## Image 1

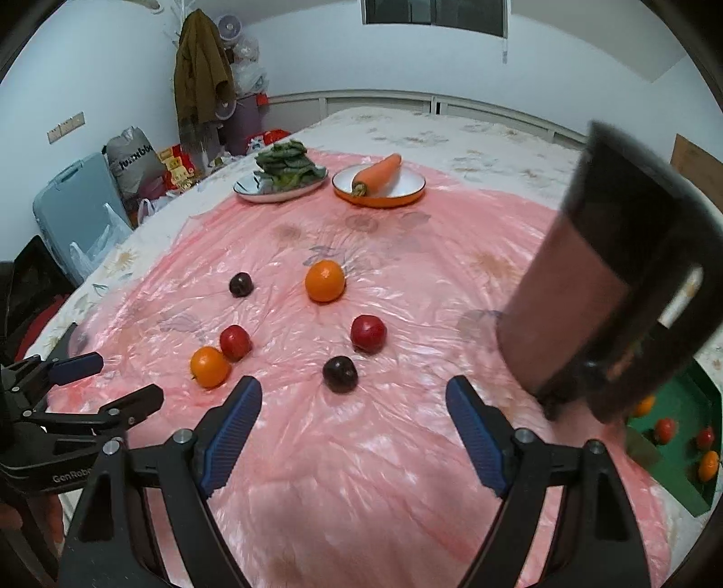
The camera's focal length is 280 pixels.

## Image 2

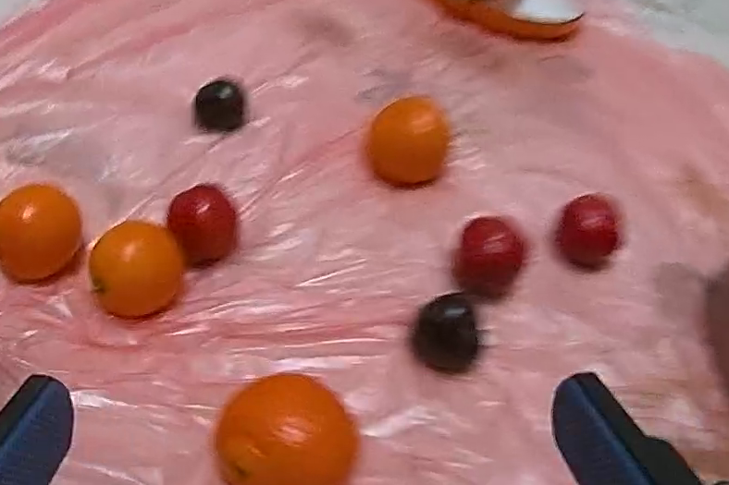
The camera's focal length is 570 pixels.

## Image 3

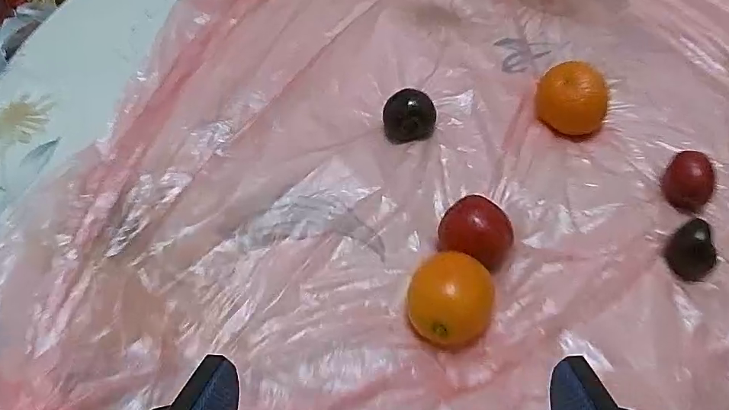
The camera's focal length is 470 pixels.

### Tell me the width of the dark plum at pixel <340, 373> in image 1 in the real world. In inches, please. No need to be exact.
1 inch

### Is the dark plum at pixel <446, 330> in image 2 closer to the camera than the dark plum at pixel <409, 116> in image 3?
yes

